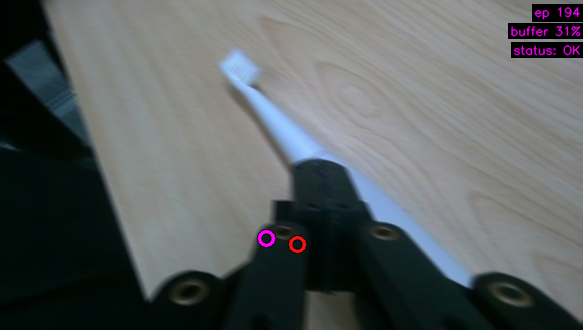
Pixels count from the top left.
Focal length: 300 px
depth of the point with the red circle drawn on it 6.8 cm.
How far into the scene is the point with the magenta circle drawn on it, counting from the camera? 7.0 cm.
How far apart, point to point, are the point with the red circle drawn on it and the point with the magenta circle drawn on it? 0.8 cm.
